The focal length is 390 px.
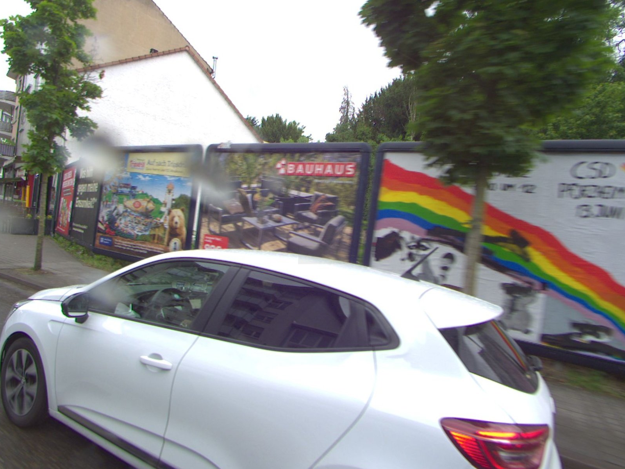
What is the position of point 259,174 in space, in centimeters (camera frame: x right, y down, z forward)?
(-108, -116, 778)

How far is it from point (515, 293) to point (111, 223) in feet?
31.0

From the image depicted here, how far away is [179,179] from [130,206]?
1.87 meters

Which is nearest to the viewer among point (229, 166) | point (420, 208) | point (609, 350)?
point (609, 350)

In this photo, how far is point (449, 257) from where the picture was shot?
597cm

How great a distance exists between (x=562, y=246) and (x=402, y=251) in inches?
84.6

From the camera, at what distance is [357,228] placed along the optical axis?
261 inches

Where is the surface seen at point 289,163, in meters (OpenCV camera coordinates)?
(-0.45, -1.31, 7.41)

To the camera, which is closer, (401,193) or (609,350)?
(609,350)

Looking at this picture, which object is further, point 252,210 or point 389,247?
point 252,210

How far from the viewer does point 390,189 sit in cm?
647

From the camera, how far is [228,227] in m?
8.06

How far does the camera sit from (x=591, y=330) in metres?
5.12

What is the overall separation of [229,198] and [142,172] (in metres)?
3.04

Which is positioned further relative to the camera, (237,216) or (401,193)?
(237,216)

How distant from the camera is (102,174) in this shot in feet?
33.8

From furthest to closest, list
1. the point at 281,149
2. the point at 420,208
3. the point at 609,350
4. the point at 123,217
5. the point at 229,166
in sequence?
the point at 123,217, the point at 229,166, the point at 281,149, the point at 420,208, the point at 609,350

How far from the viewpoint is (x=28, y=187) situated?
2562cm

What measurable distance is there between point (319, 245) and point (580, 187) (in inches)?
154

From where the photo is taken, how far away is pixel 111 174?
403 inches

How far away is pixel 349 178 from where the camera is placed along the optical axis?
268 inches

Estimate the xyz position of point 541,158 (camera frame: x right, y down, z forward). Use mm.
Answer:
(2234, -710, 3878)

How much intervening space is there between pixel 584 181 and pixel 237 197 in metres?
5.83
